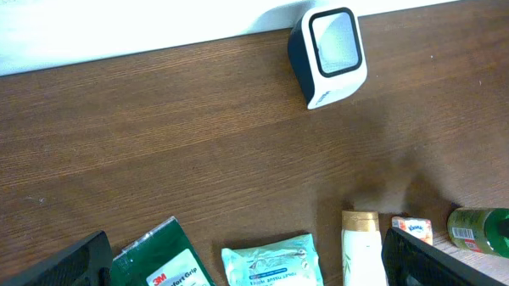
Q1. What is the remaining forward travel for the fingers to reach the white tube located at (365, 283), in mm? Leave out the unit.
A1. 171

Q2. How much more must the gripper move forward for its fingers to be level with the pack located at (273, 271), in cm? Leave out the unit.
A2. 16.8

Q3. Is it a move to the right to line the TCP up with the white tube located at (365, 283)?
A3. Yes.

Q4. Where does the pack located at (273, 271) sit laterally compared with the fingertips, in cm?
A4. 3.1 right

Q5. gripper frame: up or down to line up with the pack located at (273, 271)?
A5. down

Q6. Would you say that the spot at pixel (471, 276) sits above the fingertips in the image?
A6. No.

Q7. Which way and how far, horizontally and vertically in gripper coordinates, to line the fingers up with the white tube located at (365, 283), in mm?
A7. 152 right / 244 down

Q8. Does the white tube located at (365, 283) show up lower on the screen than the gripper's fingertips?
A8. Yes.

